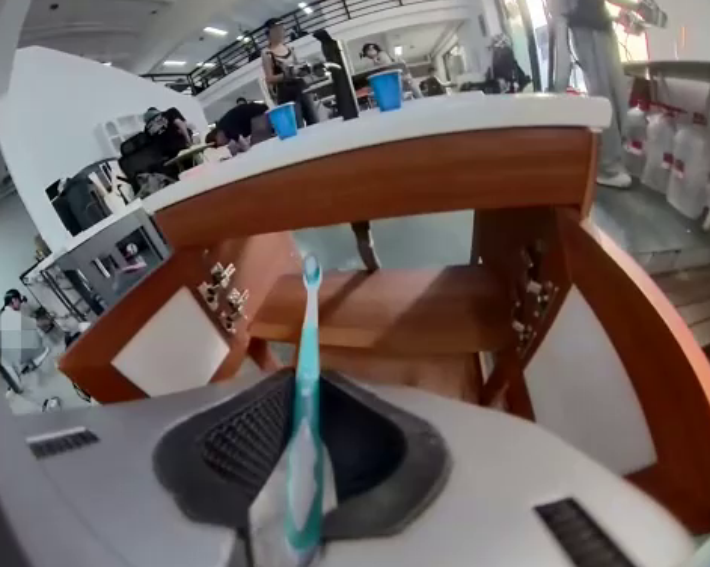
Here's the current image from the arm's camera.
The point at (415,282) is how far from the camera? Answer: 20.1 inches
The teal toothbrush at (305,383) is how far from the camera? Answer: 4.3 inches
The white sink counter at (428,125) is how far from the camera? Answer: 6.2 inches
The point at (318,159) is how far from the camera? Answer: 7.4 inches
